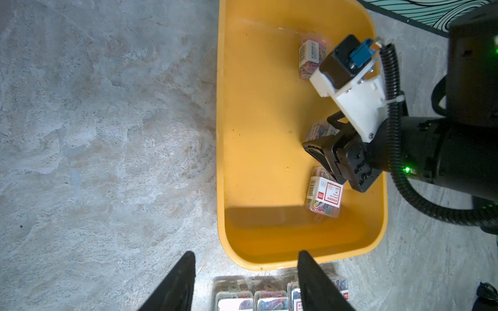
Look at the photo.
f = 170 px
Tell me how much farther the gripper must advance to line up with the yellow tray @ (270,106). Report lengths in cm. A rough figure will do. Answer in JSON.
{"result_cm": 23}
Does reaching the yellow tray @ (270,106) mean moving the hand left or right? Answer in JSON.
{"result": "right"}
